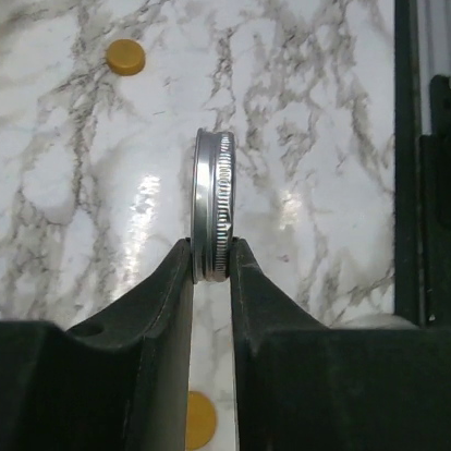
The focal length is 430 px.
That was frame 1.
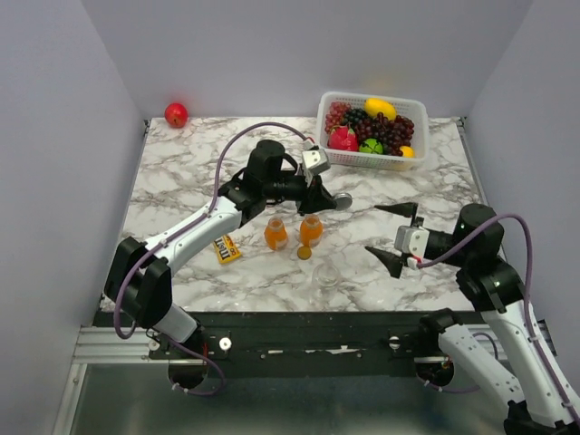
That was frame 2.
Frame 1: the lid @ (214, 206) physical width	0.5 inches.
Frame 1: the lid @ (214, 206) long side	1.8 inches.
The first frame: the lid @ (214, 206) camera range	4.9 inches.
